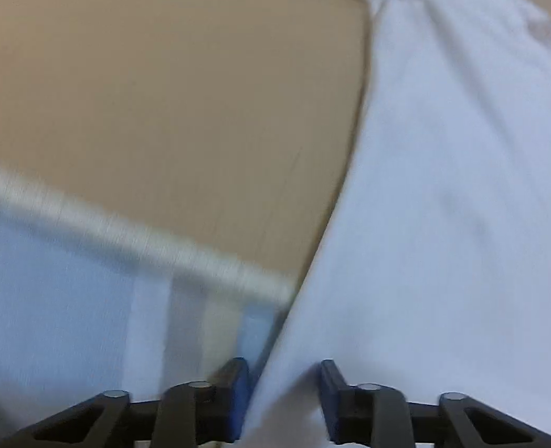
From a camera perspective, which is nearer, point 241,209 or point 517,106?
point 241,209

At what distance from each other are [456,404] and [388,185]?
0.104m

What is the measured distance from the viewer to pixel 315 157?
15.1cm

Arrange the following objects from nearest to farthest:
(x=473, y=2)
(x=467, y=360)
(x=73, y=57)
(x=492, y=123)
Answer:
(x=73, y=57), (x=467, y=360), (x=492, y=123), (x=473, y=2)

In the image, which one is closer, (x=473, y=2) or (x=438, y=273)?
(x=438, y=273)

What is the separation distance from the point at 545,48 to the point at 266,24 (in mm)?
277

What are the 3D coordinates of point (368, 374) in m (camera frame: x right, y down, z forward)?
(0.037, 0.059, 0.143)

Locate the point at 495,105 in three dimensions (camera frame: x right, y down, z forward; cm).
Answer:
(13.9, -8.0, 21.5)

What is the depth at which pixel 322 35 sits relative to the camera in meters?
0.173

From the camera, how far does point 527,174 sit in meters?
0.208

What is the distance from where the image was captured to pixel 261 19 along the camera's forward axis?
16.2cm

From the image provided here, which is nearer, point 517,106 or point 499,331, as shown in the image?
point 499,331

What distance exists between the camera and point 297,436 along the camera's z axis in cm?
12.8

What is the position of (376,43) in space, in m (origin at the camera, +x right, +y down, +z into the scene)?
(0.052, -0.096, 0.185)

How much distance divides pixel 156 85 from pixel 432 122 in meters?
0.134

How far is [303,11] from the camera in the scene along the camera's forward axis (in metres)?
0.174

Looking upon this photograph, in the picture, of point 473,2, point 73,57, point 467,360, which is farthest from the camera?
point 473,2

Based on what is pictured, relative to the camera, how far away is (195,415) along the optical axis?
87mm

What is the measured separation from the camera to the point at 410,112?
18.1 cm

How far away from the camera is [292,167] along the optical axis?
0.145 meters

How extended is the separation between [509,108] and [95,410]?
0.275m

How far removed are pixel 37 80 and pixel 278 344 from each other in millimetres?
133

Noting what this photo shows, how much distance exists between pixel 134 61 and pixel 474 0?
0.911 ft
